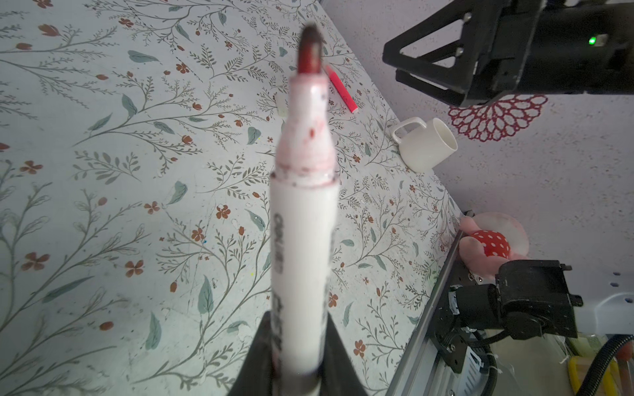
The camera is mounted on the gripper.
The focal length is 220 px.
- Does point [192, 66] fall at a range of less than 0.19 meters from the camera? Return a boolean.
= False
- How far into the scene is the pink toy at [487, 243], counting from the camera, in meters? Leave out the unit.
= 0.450
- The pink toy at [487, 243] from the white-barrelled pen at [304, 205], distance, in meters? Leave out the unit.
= 0.565
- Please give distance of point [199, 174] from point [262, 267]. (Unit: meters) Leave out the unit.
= 0.124
